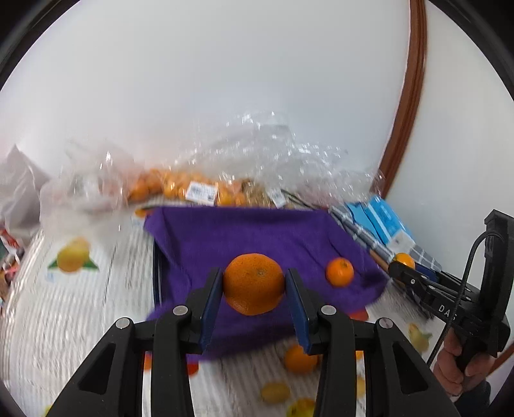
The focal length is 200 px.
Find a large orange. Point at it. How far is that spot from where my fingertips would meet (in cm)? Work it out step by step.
Where the fingertips would meet: pixel (253, 274), depth: about 13.1 cm
Large orange: pixel (254, 283), depth: about 11.1 cm
Ahead = object depth - fingertip depth = 11.1 - 13.1 = -2.0 cm
Right of the fingertips: about 0.0 cm
Down from the fingertips: about 0.0 cm
Total distance = sqrt(ahead^2 + right^2 + down^2) = sqrt((-2.0)^2 + 0.0^2 + 0.0^2) = 2.0 cm
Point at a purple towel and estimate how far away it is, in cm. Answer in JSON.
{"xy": [197, 239], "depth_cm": 28.4}
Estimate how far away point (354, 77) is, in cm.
40.4
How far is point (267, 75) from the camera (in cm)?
36.1
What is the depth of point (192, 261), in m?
0.247
